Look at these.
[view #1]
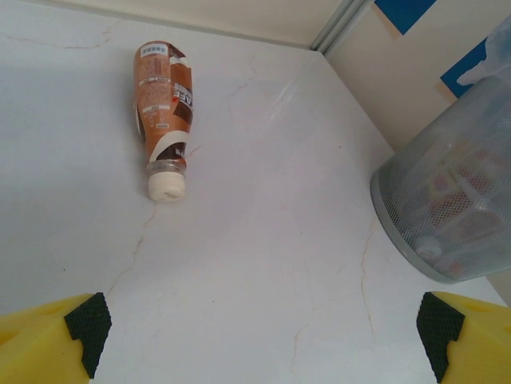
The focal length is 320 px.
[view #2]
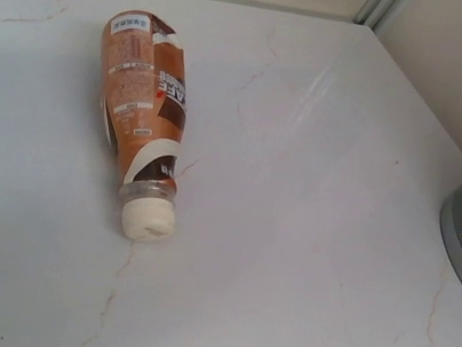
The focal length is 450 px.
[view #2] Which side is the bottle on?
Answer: left
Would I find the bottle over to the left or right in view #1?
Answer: left
